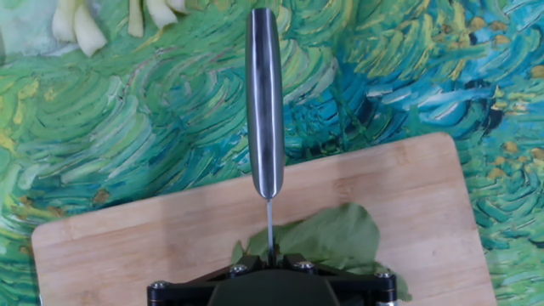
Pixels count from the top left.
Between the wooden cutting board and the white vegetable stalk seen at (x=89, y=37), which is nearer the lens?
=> the wooden cutting board
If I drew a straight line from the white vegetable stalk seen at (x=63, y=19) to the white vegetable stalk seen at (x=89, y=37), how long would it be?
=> 3.1 cm
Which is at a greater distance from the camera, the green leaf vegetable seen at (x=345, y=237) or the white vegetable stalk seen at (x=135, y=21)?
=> the white vegetable stalk
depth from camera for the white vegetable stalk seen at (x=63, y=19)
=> 28.6 cm
